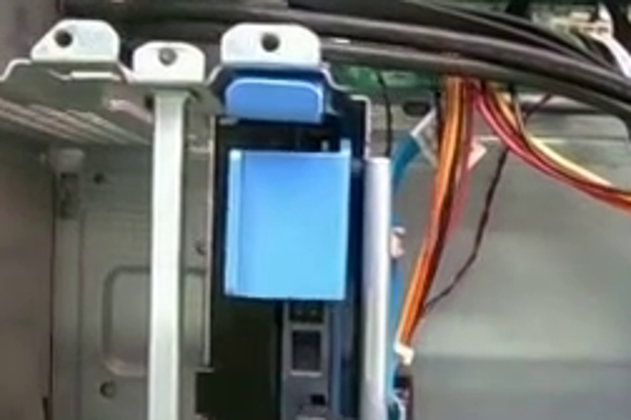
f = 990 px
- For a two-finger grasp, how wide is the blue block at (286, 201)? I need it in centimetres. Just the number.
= 2.1
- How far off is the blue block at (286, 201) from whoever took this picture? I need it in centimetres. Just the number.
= 17.4
